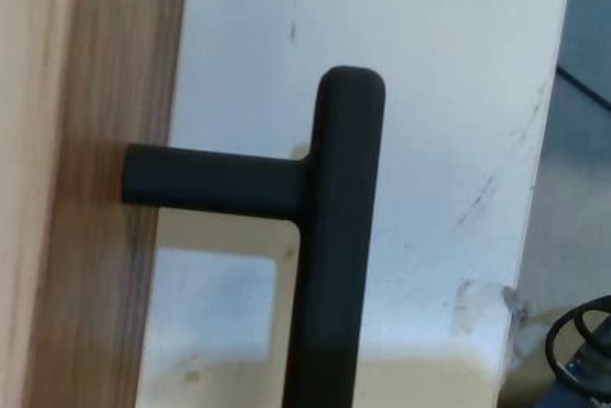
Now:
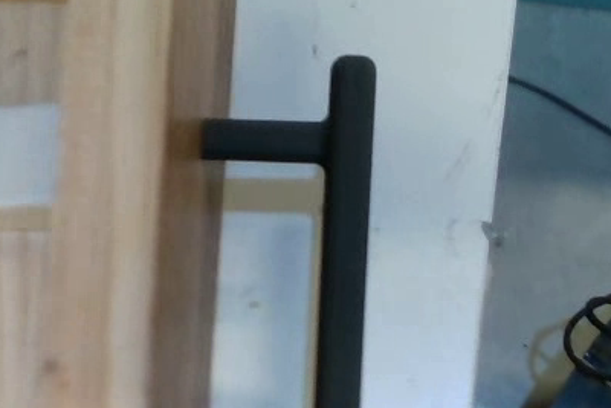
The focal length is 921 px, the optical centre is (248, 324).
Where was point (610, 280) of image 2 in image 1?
[592, 270]
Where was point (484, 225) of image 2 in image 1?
[507, 291]
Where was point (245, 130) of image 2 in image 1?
[190, 168]
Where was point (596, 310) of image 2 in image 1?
[584, 316]
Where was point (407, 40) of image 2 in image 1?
[419, 27]
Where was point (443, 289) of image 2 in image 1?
[447, 376]
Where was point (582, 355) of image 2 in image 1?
[565, 364]
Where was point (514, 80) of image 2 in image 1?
hidden
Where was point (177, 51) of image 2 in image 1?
[82, 55]
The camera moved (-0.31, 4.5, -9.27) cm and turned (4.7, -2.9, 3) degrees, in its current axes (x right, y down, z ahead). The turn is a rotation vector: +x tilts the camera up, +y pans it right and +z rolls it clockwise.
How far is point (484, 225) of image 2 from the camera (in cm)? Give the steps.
Match in image 1: (507, 291)
Lens distortion: small
With the camera's turn undone = (507, 291) rotated by (-4.7, 2.9, -3) degrees = (558, 352)
Parallax in y = 352 − 225 = 127 px
Pixels from centre = 352 − 324 = 28 px
Depth = (focal length × move down − pixels from centre × move ahead) / parallax = (921 × 4.5 − 28 × (-9.27)) / 127 = (4144.5 − (-259.56)) / 127 = 4404.06 / 127 = 34.7 cm
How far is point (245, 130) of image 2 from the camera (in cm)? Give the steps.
Match in image 1: (190, 168)
Lens distortion: small
With the camera's turn undone = (190, 168) rotated by (-4.7, 2.9, -3) degrees = (231, 247)
Parallax in y = 247 − 130 = 117 px
Pixels from centre = 247 − 324 = -77 px
Depth = (focal length × move down − pixels from centre × move ahead) / parallax = (921 × 4.5 − (-77) × (-9.27)) / 117 = (4144.5 − 713.79) / 117 = 3430.71 / 117 = 29.3 cm
